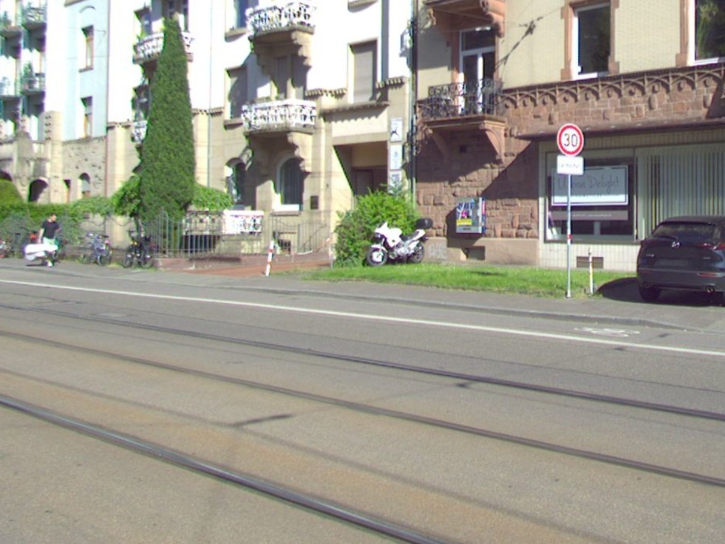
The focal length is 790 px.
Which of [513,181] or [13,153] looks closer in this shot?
[513,181]

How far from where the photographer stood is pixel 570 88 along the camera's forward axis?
809 inches

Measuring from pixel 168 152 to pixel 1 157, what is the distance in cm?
2139

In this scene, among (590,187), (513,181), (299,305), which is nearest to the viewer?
(299,305)

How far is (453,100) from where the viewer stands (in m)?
23.7

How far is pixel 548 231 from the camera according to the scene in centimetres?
2137

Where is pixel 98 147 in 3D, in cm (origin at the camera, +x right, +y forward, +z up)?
(-1244, 4022, 591)

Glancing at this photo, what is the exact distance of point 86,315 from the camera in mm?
13544

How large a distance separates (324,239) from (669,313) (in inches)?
655

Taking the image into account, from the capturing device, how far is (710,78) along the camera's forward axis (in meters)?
17.6

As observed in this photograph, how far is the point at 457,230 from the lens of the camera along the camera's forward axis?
23266 millimetres

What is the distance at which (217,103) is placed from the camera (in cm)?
3308

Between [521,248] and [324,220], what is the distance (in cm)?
831

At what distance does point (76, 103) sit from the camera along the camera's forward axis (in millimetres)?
41836

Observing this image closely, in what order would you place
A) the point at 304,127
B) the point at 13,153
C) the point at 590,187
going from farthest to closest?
the point at 13,153 > the point at 304,127 > the point at 590,187

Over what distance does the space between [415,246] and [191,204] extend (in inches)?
316

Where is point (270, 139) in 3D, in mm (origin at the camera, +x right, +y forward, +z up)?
(-3279, 29647, 4745)

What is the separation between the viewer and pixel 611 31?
23.5 metres

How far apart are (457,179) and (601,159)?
460cm

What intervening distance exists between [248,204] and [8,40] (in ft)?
76.7

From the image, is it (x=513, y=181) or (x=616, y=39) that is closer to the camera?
(x=513, y=181)

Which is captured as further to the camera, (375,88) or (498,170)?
(375,88)

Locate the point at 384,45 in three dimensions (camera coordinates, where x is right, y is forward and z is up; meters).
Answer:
(0.74, 25.85, 7.28)
